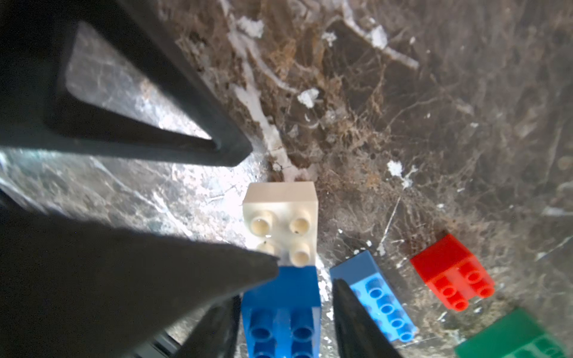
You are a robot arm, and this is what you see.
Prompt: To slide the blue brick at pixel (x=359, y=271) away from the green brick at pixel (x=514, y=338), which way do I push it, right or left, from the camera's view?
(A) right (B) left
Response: B

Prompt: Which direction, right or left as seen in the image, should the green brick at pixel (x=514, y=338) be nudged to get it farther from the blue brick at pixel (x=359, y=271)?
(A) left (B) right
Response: B

